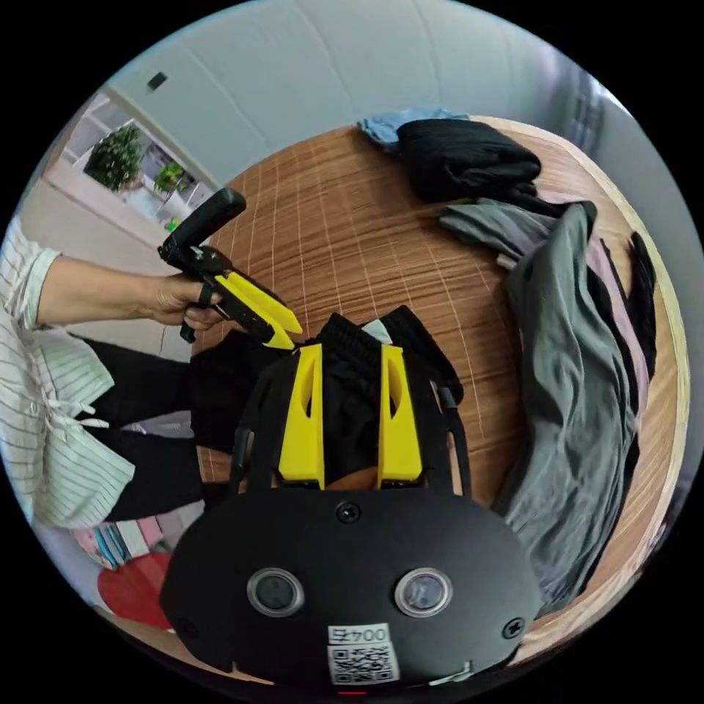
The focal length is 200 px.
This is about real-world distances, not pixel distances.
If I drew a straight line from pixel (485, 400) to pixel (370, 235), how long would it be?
337 mm
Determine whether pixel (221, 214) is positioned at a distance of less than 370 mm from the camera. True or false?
True
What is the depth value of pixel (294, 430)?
72 mm
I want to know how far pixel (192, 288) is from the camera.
165 mm
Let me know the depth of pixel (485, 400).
241 mm
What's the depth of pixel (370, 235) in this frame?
340 mm
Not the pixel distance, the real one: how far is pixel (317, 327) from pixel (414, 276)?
177 mm
